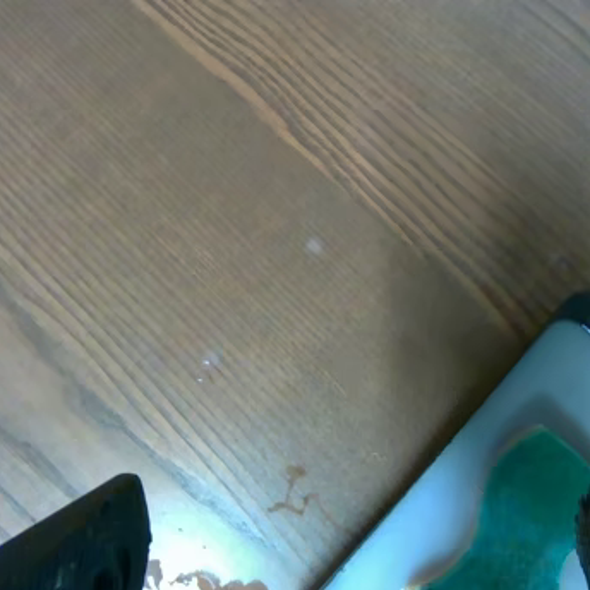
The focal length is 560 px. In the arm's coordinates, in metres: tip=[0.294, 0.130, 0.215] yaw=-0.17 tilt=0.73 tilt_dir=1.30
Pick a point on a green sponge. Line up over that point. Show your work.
Green sponge: at (499, 583)
Going straight down, the gripper lands at: (323, 475)
Gap right in the image ≈ 0.095 m
Gap up in the image ≈ -0.056 m
Image right, in the arm's axes = (cos(yaw), sin(yaw)) = (cos(-0.17), sin(-0.17)) = (0.986, -0.169)
Image up, in the arm's axes = (-sin(yaw), cos(yaw)) = (0.169, 0.986)
Move = gap right * image right + gap up * image up = 0.095 * (0.986, -0.169) + (-0.056) * (0.169, 0.986) = (0.084, -0.071) m
New position = tip + move = (0.294, 0.130) + (0.084, -0.071) = (0.378, 0.059) m
Length of the move = sqrt(0.084^2 + (-0.071)^2) = 0.110 m
Lined up before the move (within 0.02 m)? 0.110 >= 0.02, so no
